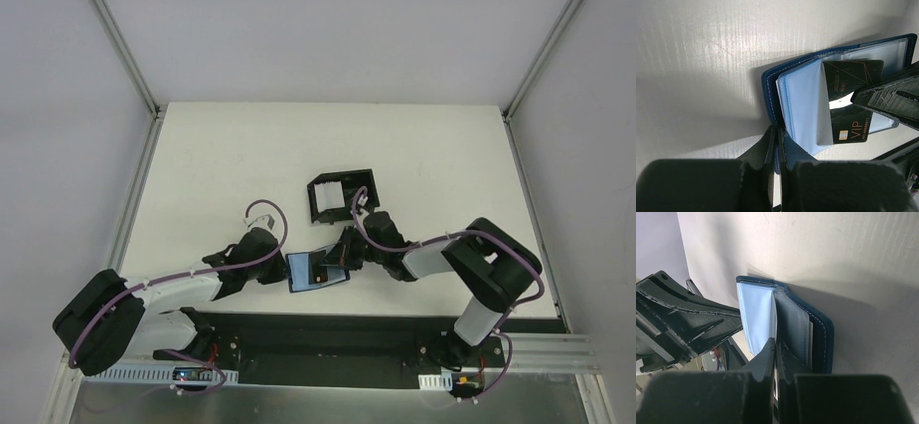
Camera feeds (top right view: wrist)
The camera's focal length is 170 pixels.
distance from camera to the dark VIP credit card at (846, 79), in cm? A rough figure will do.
about 14cm
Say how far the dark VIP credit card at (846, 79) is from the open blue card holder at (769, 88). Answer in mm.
about 68mm
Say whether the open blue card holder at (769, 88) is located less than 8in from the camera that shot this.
yep
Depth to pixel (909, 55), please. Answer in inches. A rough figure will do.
about 6in
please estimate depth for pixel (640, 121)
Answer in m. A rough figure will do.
about 0.10m
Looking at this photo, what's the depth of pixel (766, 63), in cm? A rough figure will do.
about 13cm
